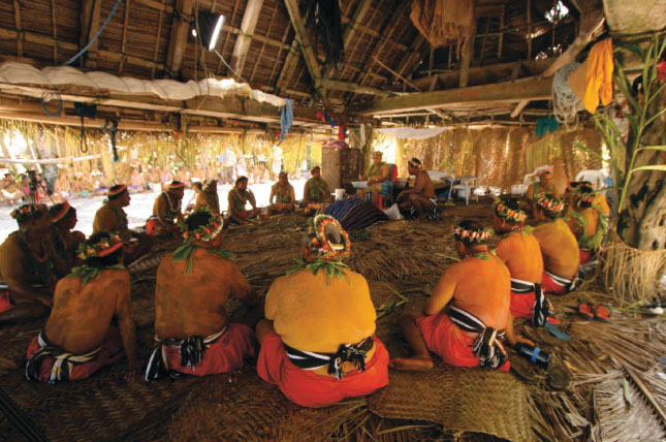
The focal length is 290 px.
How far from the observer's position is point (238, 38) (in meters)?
5.84

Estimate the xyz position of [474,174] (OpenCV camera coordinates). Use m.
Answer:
(5.53, -1.83, 11.42)

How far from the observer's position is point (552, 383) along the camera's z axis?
6.70 feet

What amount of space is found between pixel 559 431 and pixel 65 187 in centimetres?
992

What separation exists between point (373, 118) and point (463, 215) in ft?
14.2

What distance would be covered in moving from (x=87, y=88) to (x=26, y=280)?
296 centimetres

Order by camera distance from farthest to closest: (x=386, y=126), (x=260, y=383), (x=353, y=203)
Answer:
(x=386, y=126)
(x=353, y=203)
(x=260, y=383)

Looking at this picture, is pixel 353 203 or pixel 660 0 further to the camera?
pixel 353 203

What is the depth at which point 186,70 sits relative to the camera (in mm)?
5656

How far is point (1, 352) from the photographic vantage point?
98.4 inches

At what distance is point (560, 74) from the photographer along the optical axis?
4282mm

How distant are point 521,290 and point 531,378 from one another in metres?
0.89

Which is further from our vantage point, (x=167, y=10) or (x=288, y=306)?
(x=167, y=10)

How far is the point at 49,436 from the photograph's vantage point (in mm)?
1746

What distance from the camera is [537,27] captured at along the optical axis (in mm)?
6437

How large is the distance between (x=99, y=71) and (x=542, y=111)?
10038 mm

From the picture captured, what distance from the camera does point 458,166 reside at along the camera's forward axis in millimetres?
11549

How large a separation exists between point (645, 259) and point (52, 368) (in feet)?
18.0

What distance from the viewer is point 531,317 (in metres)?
2.83

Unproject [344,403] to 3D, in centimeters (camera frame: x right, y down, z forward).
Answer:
(8, 119, 191)

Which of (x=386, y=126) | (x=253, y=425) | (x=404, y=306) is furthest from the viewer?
(x=386, y=126)

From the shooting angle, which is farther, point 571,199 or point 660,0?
point 571,199

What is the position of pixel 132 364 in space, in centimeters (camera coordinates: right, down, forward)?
(-150, 107, 221)
